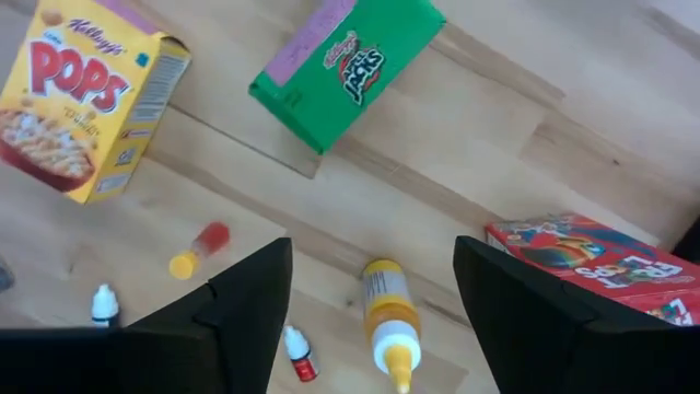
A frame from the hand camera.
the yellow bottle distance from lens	20.8 cm
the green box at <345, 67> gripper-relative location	1.2 cm left, 5.4 cm up and 5.0 cm forward
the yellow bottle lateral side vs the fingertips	right
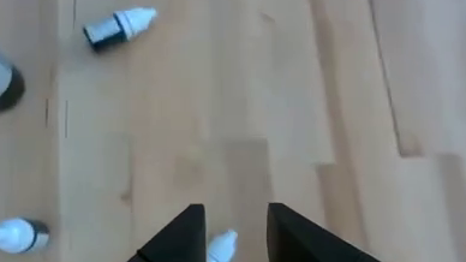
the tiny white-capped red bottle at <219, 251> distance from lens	22.6 cm
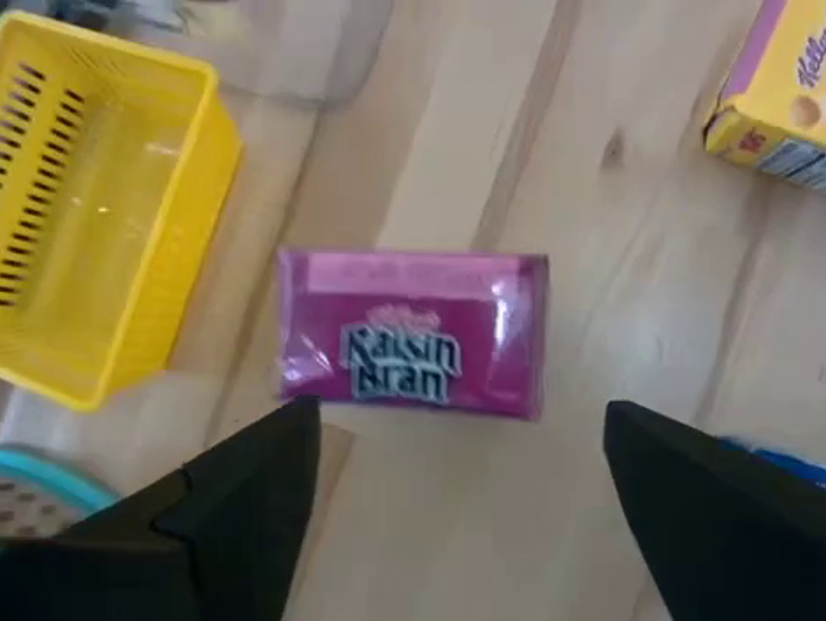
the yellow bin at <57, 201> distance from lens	29.5 cm
